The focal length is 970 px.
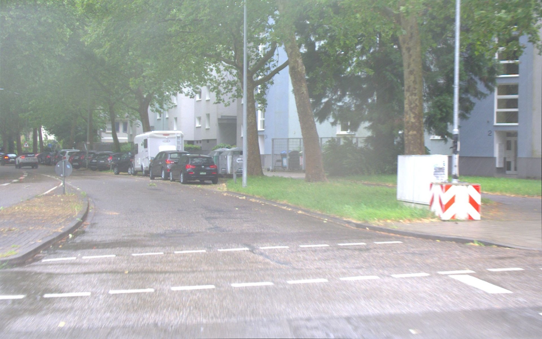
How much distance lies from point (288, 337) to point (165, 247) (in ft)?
25.7

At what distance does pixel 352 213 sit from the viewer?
68.7ft

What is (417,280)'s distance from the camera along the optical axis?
1156cm

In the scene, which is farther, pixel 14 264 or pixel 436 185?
pixel 436 185

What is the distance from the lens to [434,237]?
1697 cm

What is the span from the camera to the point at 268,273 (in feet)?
40.5

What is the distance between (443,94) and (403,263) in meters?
35.6

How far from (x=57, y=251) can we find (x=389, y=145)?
38.3 m

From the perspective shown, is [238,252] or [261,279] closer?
[261,279]

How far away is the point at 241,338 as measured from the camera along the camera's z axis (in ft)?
26.0

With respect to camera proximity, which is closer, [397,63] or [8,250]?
[8,250]

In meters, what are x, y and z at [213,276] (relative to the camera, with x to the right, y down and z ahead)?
(-0.69, 1.38, 12.14)

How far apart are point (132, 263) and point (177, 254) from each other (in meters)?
0.72

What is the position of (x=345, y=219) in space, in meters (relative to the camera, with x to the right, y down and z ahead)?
(1.66, 1.16, 21.00)

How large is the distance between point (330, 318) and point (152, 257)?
223 inches

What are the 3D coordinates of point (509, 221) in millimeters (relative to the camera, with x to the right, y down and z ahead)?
(4818, 1113, 19435)

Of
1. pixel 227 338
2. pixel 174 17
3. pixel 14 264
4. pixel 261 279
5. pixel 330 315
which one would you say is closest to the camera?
pixel 227 338

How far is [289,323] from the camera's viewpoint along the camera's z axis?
8712 mm

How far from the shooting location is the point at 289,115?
234 feet

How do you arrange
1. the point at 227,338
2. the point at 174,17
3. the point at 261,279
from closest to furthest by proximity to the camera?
1. the point at 227,338
2. the point at 261,279
3. the point at 174,17

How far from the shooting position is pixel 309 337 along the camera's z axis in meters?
8.01

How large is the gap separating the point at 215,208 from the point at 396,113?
23.1 meters

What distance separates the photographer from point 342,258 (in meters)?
14.0
